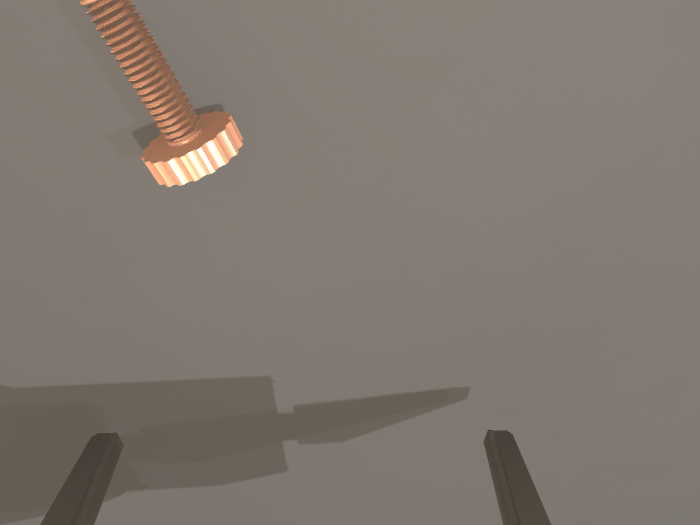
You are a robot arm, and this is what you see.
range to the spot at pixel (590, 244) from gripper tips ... 7.9 centimeters
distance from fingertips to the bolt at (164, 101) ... 8.5 centimeters
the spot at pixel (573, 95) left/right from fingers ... 4.8 centimeters to the right
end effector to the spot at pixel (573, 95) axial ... 1.5 centimeters
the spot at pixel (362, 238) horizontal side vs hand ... right
